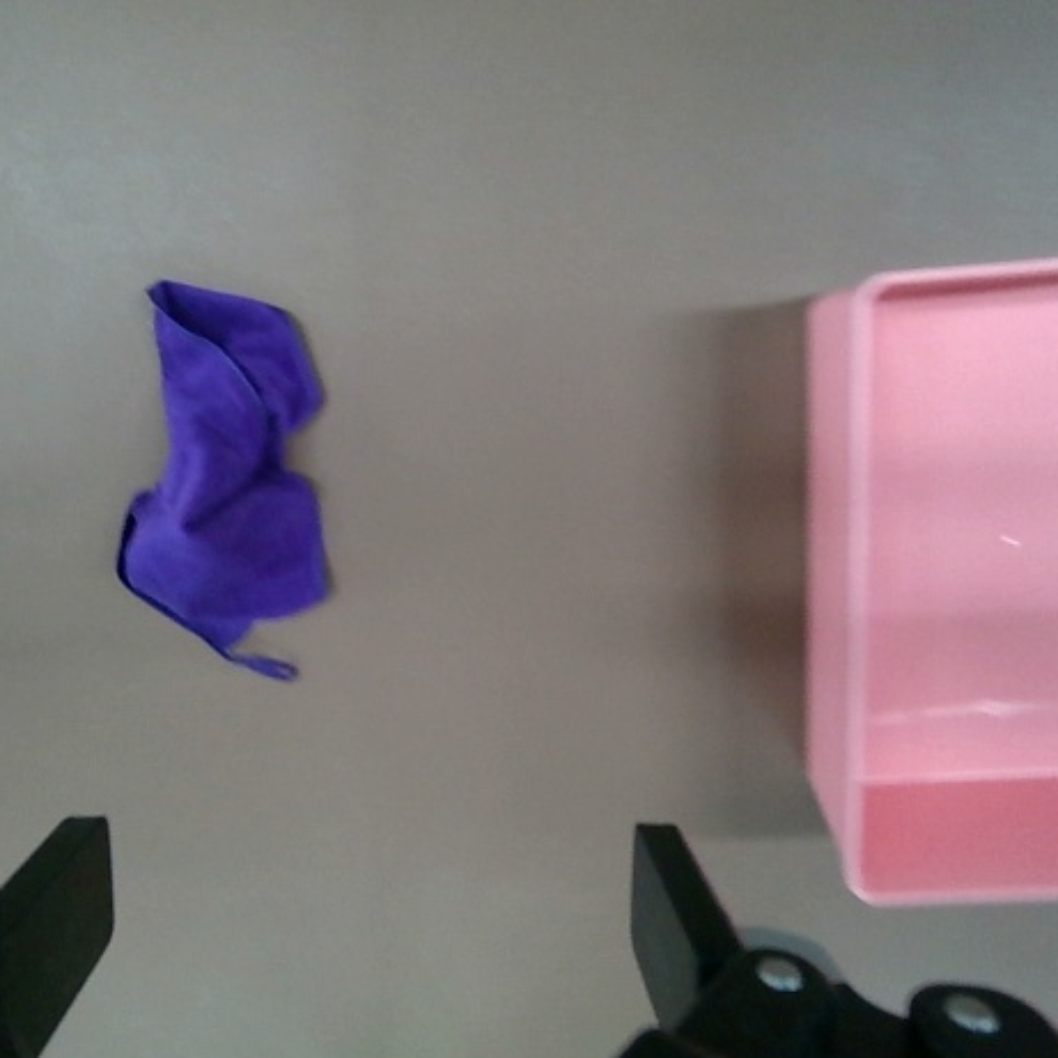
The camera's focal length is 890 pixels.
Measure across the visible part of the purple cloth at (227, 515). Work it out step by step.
Physical size ~ 21.7 cm
Edges: (213, 648), (252, 299)
Size in pixels = sqrt((252 - 213)**2 + (648 - 299)**2) = 351 px
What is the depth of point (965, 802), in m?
0.52
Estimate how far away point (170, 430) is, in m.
0.49
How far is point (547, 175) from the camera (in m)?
0.48
